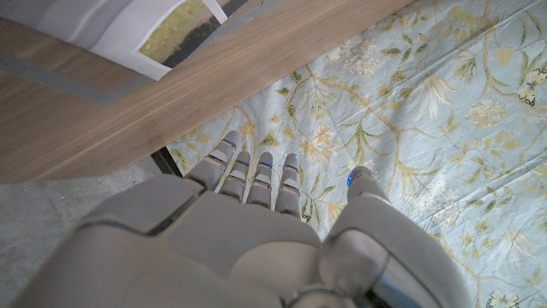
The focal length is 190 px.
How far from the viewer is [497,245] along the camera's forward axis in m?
0.51

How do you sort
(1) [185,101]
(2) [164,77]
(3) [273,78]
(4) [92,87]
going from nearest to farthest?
1. (4) [92,87]
2. (2) [164,77]
3. (1) [185,101]
4. (3) [273,78]

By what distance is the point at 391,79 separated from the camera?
499mm

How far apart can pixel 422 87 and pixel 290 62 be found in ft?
1.14

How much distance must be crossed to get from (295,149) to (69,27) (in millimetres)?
439

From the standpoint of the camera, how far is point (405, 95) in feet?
1.62

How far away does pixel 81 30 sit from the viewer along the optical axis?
0.15 m

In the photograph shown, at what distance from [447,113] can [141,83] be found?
662mm

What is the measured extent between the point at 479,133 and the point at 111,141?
2.748ft

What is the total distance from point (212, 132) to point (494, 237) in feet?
2.63

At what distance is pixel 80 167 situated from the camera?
1.193 ft

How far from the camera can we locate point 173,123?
15.95 inches

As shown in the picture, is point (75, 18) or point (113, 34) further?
point (113, 34)

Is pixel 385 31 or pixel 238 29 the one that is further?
pixel 385 31

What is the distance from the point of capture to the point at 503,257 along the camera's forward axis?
19.95 inches

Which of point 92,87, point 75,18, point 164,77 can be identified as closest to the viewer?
point 75,18

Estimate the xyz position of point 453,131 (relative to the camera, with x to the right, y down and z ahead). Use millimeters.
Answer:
(458, -70, 494)

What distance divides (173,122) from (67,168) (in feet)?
0.63

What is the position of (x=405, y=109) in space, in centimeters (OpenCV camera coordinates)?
(33.4, -12.4, 49.4)

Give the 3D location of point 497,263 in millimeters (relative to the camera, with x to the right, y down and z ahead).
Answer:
(588, 253, 509)

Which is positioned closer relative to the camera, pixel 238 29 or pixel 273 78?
pixel 238 29

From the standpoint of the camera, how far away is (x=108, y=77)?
0.709 ft

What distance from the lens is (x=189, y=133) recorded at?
524 millimetres
